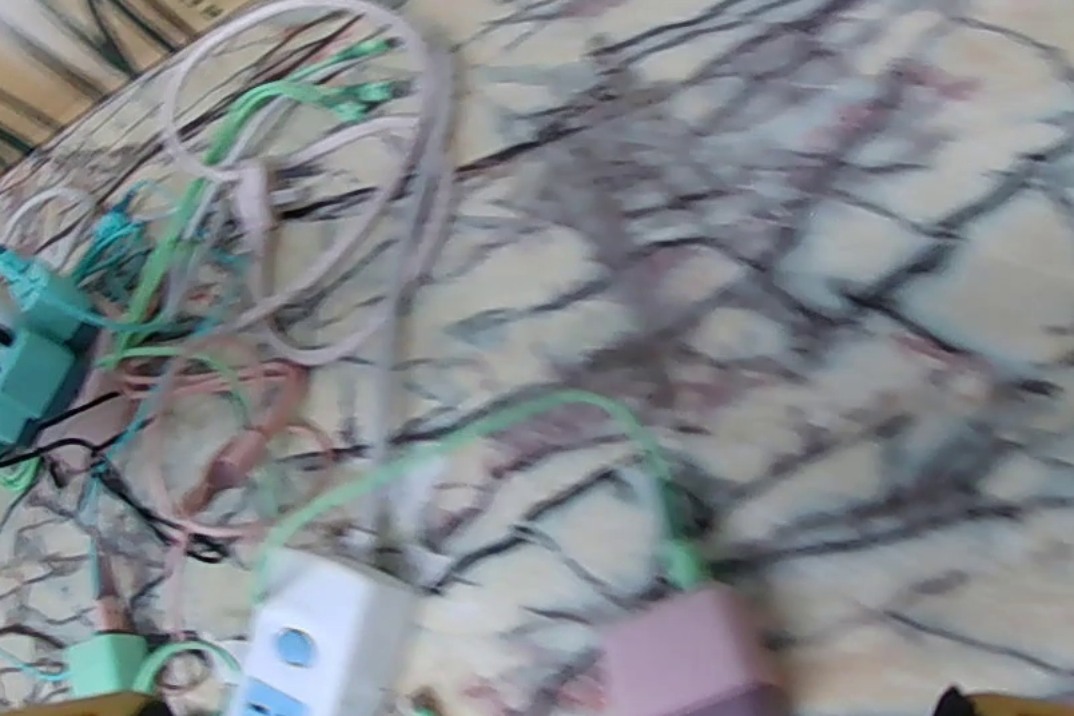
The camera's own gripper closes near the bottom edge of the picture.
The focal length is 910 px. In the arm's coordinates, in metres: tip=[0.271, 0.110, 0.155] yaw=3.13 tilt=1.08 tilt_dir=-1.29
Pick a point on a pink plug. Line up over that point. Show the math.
Pink plug: pixel (689, 675)
Where the gripper would land: (856, 695)
Error right in the image ≈ -0.039 m
Error up in the image ≈ 0.010 m
Image right, in the arm's axes = (cos(yaw), sin(yaw)) = (cos(3.13), sin(3.13)) = (-1.000, 0.012)
Image up, in the arm's axes = (-sin(yaw), cos(yaw)) = (-0.012, -1.000)
Move = error right · image right + error up · image up = -0.039 · (-1.000, 0.012) + 0.010 · (-0.012, -1.000) = (0.039, -0.010) m
New position = tip + move = (0.271, 0.110) + (0.039, -0.010) = (0.310, 0.100) m
Length of the move = √(0.039² + (-0.010)²) = 0.040 m
Lined up before the move (within 0.02 m)? 0.040 ≥ 0.02, so no
